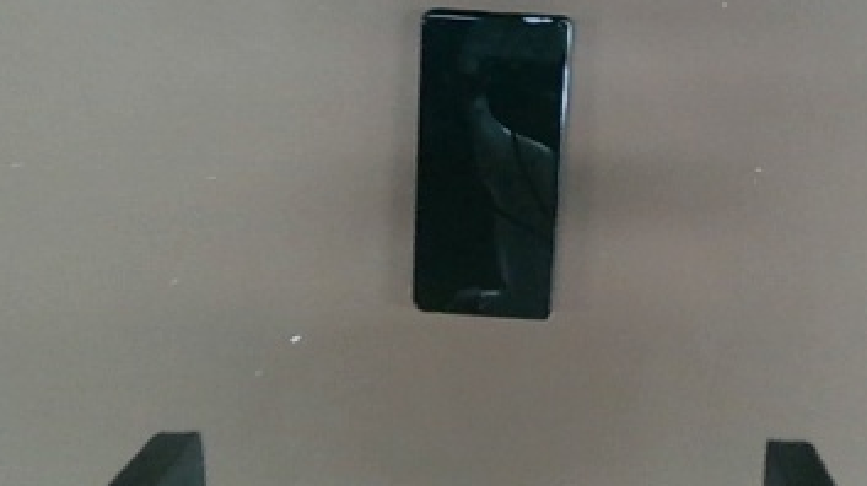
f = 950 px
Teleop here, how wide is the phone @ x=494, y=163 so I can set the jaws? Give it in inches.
Around 2.8 inches.

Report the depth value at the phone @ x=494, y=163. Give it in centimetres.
Around 46.7 centimetres.

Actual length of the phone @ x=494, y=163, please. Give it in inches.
Around 6.1 inches.

